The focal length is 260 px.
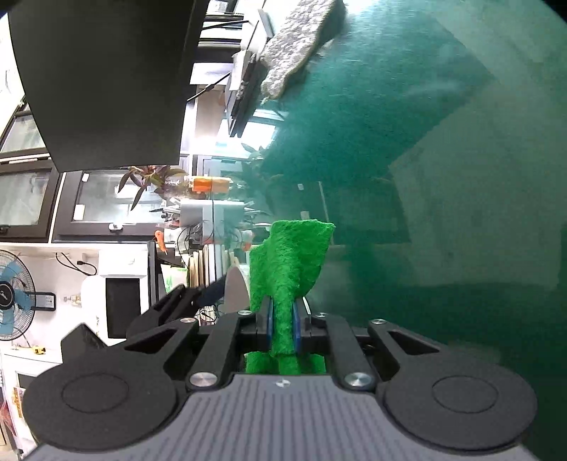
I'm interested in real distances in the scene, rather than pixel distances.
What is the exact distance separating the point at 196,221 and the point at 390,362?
70.4cm

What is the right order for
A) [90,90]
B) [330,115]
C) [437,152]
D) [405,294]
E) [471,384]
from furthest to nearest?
[90,90] > [330,115] > [405,294] > [437,152] > [471,384]

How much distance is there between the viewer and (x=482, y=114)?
8.1 cm

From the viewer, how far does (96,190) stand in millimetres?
1238

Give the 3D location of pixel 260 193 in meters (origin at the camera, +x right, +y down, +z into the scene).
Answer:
(-0.023, -0.060, 0.344)

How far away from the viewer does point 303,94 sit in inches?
9.12

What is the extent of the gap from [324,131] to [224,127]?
1.504 ft

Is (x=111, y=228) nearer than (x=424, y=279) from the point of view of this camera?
No

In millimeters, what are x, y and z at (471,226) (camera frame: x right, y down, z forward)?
(85, -6, 94)

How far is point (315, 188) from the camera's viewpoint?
21.9 cm

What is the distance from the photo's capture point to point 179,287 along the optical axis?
0.26 metres

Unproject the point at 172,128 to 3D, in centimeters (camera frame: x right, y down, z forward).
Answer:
(-21.5, -22.6, 47.6)

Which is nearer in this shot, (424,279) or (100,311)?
(424,279)

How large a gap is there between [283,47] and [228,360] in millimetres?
323

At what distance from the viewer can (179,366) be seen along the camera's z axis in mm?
69

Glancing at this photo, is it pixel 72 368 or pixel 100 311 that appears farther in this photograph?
pixel 100 311

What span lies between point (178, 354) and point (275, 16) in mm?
435

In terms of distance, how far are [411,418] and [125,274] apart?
118.5 cm

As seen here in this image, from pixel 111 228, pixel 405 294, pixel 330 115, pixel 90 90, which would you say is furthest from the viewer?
pixel 111 228

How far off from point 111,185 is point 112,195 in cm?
8.3

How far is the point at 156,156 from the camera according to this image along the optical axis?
0.54 metres

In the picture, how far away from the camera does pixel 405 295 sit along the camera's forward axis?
0.13 metres

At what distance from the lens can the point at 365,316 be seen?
0.527 feet
